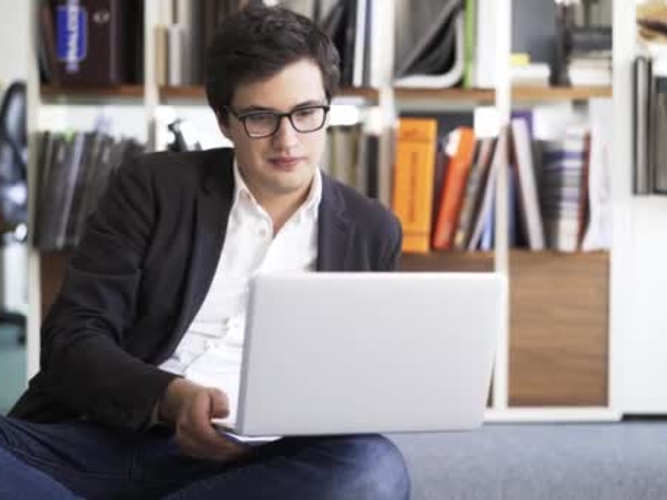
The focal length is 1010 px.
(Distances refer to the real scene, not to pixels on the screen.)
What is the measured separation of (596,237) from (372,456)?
157cm

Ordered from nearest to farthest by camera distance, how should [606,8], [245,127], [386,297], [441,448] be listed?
1. [386,297]
2. [245,127]
3. [441,448]
4. [606,8]

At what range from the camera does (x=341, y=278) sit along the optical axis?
100 centimetres

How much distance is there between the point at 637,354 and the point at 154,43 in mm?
1522

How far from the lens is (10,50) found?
21.9 ft

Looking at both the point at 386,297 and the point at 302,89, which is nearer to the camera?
the point at 386,297

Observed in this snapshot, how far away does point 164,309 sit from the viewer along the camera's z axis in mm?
1349

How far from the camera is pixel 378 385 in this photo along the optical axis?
1066 millimetres

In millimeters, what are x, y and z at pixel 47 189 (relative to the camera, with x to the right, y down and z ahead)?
(-730, -155, 2593)

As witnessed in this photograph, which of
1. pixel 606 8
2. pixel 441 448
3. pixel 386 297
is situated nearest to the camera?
pixel 386 297

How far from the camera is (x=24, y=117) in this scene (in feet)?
14.7

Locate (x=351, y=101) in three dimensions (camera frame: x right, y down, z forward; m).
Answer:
(0.05, -0.42, 2.87)

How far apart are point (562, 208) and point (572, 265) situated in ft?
0.58

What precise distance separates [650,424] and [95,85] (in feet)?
5.55

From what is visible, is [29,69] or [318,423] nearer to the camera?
[318,423]

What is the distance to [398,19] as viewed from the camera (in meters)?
2.71

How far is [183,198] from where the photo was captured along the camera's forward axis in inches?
54.5

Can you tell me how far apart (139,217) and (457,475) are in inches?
38.2

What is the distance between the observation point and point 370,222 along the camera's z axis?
1429 millimetres

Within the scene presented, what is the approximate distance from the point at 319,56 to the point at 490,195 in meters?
1.32

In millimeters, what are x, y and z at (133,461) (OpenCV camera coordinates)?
(-250, 264, 1268)

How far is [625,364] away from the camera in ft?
8.85

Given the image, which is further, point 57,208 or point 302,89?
point 57,208
